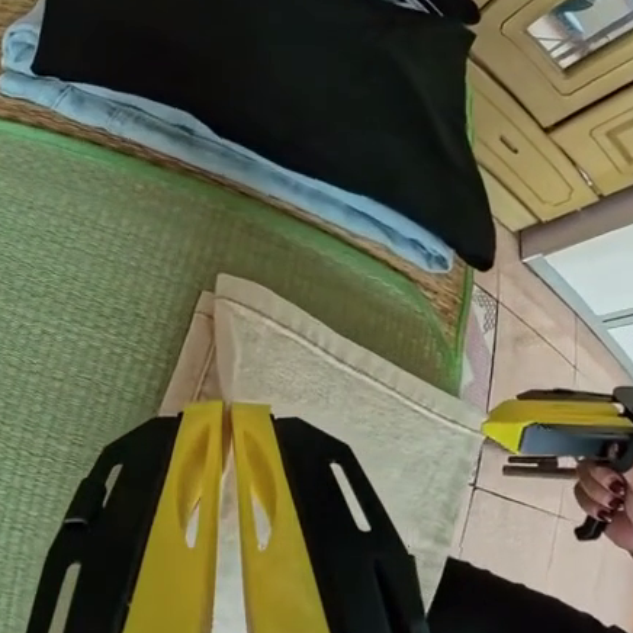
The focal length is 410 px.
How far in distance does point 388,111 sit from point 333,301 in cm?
18.4

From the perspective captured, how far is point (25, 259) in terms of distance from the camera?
0.798 ft

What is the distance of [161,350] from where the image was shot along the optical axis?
0.899 feet

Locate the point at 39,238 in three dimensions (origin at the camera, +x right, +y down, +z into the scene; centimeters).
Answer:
(-19.1, -6.6, 25.2)

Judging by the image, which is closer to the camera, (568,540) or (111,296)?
(111,296)

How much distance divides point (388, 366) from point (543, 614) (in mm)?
335

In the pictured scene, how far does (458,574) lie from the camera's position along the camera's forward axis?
37.1cm

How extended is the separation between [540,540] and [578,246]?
1.261 metres

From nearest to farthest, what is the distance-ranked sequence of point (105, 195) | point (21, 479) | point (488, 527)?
point (21, 479)
point (105, 195)
point (488, 527)

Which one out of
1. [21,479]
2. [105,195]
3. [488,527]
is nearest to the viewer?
[21,479]

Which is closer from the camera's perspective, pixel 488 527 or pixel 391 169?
pixel 391 169

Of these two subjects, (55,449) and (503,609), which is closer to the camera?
(55,449)

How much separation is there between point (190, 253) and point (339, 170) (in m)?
0.137

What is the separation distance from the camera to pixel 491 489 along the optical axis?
1398 mm

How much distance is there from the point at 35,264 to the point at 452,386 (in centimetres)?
37.8

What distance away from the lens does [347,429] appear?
1.033 ft

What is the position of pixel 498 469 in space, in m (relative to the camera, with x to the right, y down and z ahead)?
(0.716, 0.535, 1.433)

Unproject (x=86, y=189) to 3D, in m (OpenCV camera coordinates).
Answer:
(-0.167, -0.105, 0.279)

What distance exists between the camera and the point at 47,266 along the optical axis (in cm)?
25.0

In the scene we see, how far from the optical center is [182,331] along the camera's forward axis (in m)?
0.284

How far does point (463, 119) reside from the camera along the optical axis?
1.454 ft

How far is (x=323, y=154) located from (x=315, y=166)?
0.011 metres

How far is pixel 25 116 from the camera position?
10.67 inches
